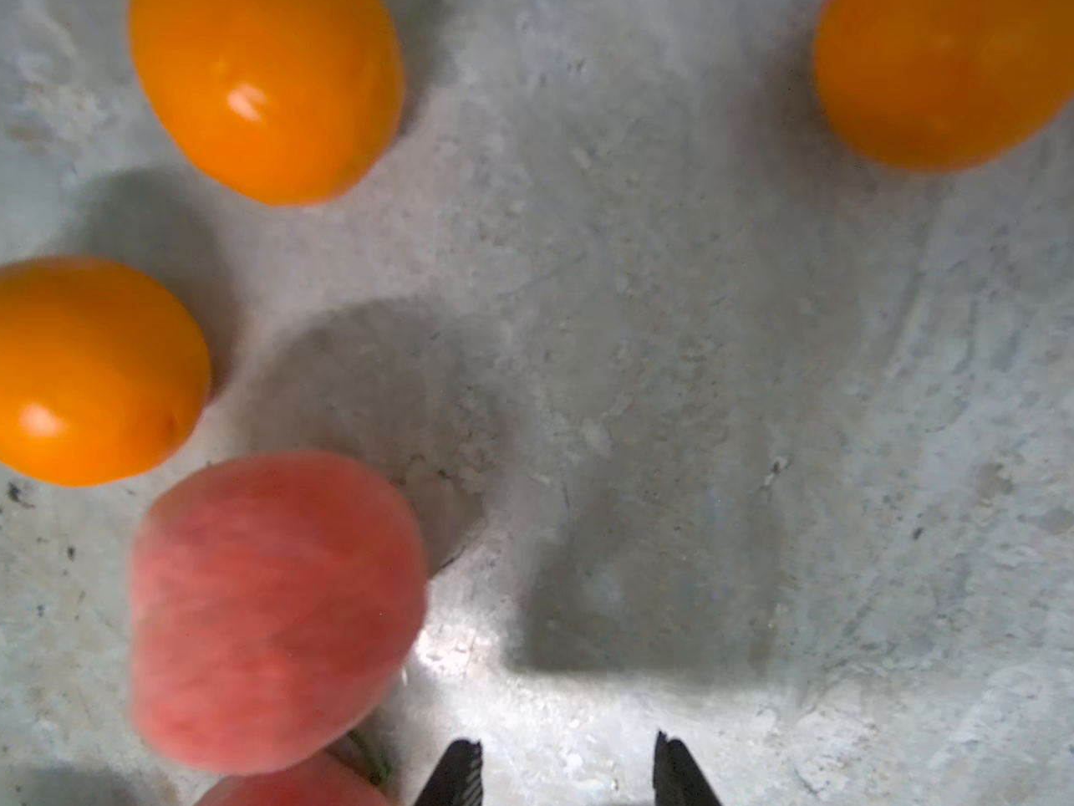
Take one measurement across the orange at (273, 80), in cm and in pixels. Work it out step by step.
Physical size ~ 3.3 cm
Opposite edges: (140, 80), (404, 80)
Apparent size = 404 - 140 = 264 px
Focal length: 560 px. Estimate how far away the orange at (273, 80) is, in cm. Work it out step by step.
Depth = focal length * physical size / apparent size = 560 * 3.3 / 264 = 7.0 cm
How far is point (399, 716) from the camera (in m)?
0.117
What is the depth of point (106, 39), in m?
0.092
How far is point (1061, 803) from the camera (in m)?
0.110
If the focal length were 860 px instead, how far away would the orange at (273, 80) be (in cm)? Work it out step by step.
Depth = focal length * physical size / apparent size = 860 * 3.3 / 264 = 10.8 cm
